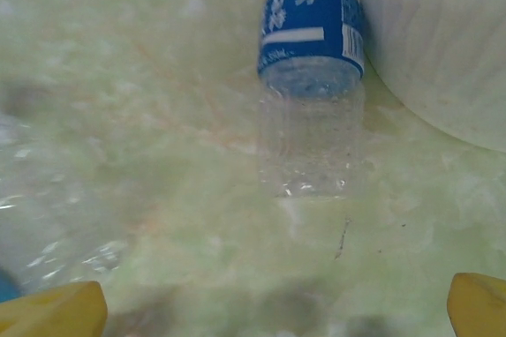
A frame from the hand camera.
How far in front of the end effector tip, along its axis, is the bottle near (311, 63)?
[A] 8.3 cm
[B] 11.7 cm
B
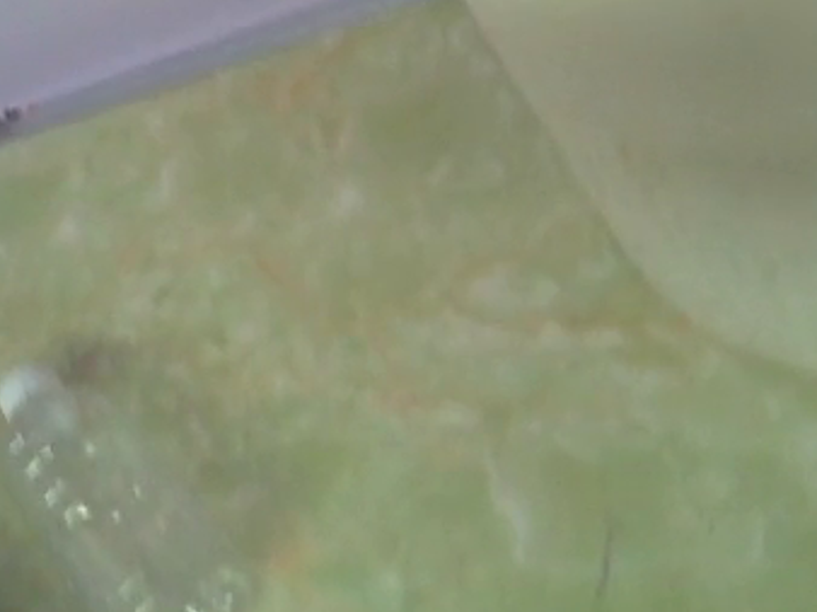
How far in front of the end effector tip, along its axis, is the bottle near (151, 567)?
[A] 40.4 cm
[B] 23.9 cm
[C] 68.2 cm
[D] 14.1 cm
B
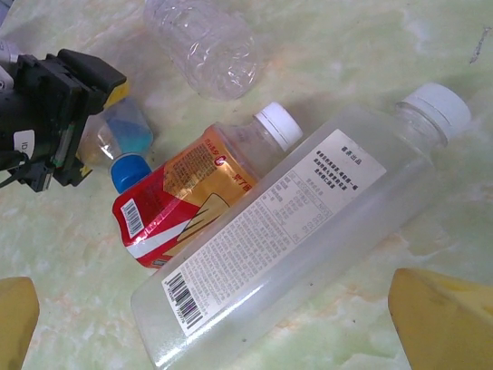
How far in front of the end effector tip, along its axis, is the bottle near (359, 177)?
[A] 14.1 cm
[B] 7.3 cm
B
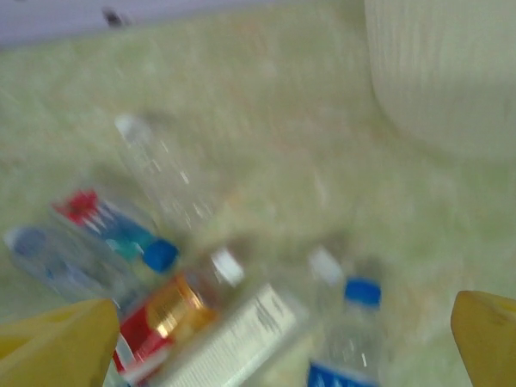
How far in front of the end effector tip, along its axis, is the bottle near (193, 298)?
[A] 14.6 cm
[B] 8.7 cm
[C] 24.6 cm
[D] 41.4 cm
A
